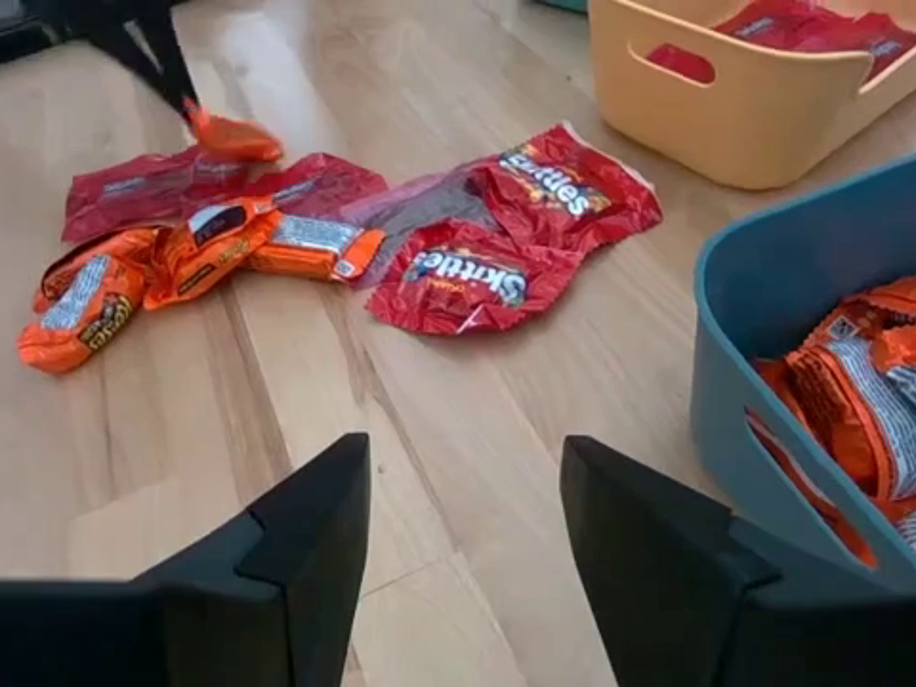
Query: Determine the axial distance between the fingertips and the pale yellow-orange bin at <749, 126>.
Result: about 19.3 cm
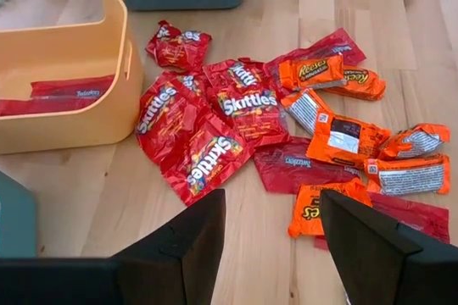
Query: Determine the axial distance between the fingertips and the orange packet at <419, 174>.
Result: about 13.1 cm
